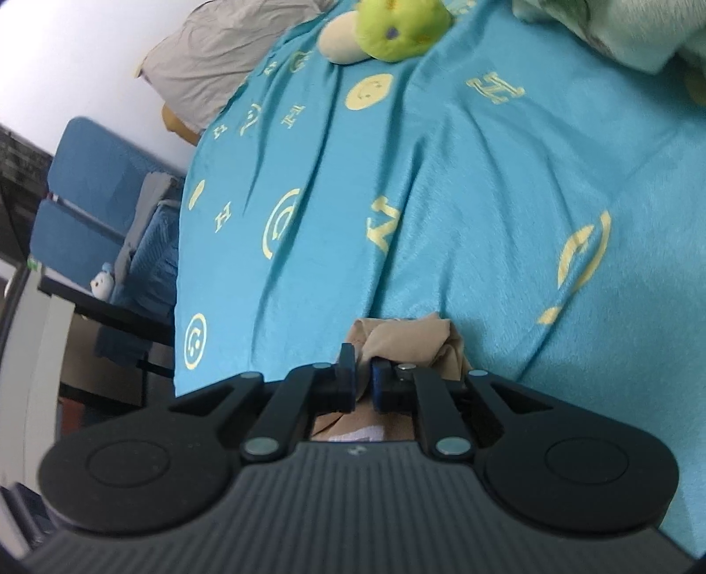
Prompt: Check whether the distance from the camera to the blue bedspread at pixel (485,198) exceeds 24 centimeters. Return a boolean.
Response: false

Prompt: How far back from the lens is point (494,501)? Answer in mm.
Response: 42 millimeters

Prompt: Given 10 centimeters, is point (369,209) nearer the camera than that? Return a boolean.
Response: false

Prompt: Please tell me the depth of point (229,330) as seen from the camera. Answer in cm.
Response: 32.8 centimeters

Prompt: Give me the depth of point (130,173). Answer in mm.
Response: 1022 millimeters

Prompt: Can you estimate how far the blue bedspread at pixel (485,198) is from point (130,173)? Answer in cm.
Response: 133.4 centimeters

